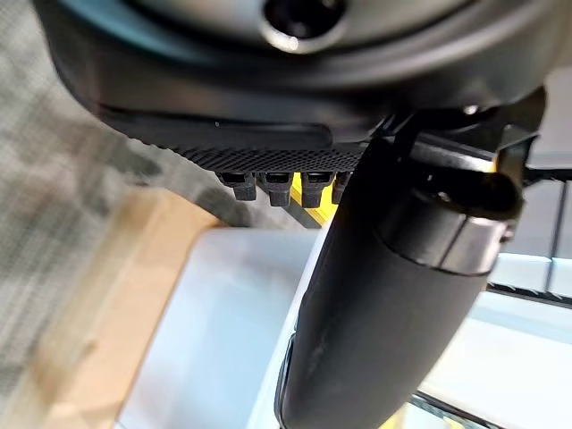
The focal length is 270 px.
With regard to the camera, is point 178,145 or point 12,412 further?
point 12,412

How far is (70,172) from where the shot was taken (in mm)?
514

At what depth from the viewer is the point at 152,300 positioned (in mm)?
491

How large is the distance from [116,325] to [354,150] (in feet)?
1.730

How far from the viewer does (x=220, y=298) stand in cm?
43.0

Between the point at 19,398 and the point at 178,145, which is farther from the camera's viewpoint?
the point at 19,398

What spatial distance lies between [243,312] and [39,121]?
19.49 inches

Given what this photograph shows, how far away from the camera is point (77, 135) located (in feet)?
1.694

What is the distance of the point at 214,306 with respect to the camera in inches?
16.92

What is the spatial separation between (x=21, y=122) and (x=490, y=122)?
2.199ft

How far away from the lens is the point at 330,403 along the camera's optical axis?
0.265 ft

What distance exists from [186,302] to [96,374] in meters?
0.174

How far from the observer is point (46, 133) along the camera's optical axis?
0.484 metres

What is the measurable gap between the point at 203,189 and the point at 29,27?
415 mm

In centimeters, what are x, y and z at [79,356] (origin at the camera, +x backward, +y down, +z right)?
(-41.8, 20.4, -33.9)

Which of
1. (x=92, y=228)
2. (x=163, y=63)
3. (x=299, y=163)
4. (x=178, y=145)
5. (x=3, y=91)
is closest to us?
(x=163, y=63)

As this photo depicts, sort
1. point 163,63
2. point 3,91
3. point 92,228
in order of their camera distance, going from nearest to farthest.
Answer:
point 163,63 < point 3,91 < point 92,228

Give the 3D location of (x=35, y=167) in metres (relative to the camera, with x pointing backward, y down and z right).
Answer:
(-0.479, -0.101, -0.467)

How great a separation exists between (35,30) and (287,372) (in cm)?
69.3

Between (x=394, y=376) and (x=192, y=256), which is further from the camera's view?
(x=192, y=256)

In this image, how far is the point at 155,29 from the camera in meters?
0.041

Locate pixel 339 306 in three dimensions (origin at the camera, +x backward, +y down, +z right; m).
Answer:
(-0.069, 0.021, 0.010)

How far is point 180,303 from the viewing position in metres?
0.486
